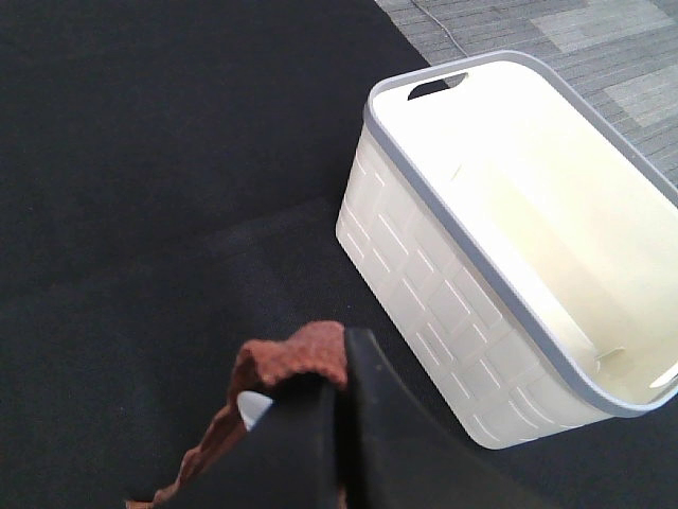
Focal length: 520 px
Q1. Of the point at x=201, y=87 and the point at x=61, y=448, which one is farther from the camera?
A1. the point at x=201, y=87

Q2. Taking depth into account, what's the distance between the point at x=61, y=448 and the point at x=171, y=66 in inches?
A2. around 20.5 inches

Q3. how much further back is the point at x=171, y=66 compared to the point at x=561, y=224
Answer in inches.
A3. around 4.5 inches

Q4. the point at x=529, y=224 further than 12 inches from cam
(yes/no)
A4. yes

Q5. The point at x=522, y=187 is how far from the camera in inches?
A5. around 26.7 inches

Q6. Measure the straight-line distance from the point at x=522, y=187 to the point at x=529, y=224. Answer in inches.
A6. around 1.9 inches

